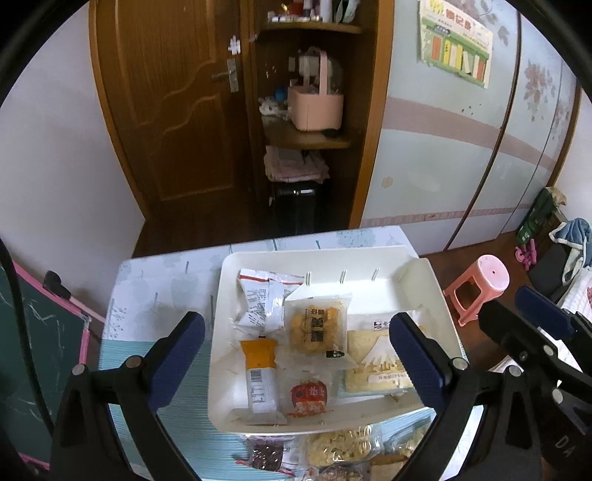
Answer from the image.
[request] Depth of point (203, 140) from the viewer?
[reply] Roughly 1114 mm.
[request] Find the depth of point (312, 422).
[reply] Around 232 mm.
[request] Out of point (306, 366) and the tray at (426, 281), which is closer in?
[reply] Point (306, 366), it seems.
[request] Find the distance between point (312, 422) and the tray at (426, 281).
[reply] Straight line: 264 mm.
[request] camera to point (289, 404) distance pls
[reply] That's 243 mm.
[request] For this photo, is point (333, 184) or point (189, 152) closer to the camera?
[reply] It's point (333, 184).
